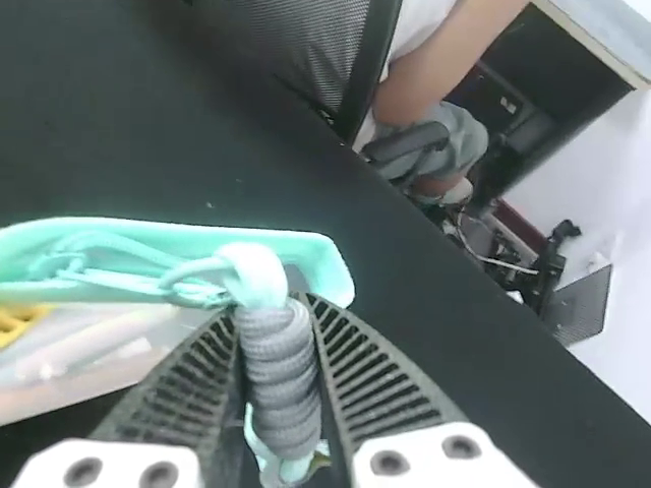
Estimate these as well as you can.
The range offset of point 14,79 beyond point 230,443 is 11.1 inches.
The additional distance from the camera to point 422,223, beyond point 194,387, is 15.3 inches.
The distance from the camera to point 214,146 comes out to 16.5 inches.
Point 474,298 is at a depth of 17.8 inches.
The camera depth at point 232,134 is 17.1 inches.
The distance of point 194,387 from point 474,298 is about 15.8 inches.
